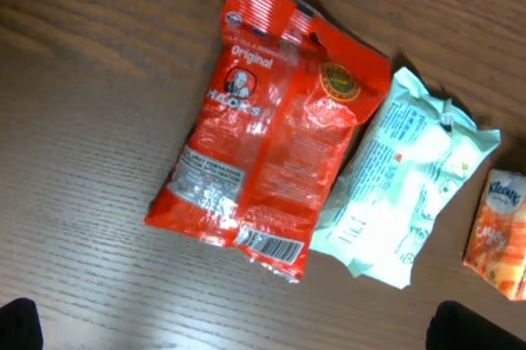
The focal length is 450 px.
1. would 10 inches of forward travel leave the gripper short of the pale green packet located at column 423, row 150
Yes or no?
No.
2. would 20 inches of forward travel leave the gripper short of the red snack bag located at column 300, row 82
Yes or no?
No.
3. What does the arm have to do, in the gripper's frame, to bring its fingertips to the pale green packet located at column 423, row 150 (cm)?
The fingertips will meet the pale green packet located at column 423, row 150 after a gripper-frame move of 12.2 centimeters to the right, 4.4 centimeters down and 18.8 centimeters forward.
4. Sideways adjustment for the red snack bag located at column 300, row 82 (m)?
The side-to-side move that centers the gripper on the red snack bag located at column 300, row 82 is 0.041 meters to the right.
